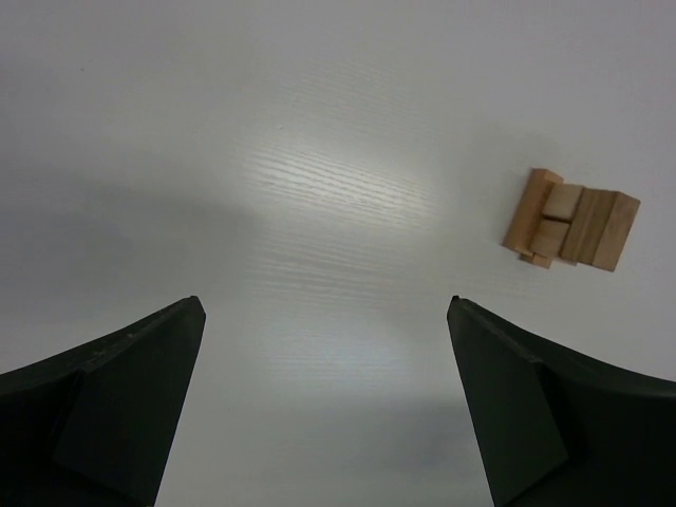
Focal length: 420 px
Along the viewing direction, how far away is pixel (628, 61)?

15.0 inches

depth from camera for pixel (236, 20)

10.1 inches

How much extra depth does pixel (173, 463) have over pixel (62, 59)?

3.1 inches

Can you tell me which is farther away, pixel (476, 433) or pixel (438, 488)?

pixel (438, 488)

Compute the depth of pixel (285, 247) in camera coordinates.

11.8 inches

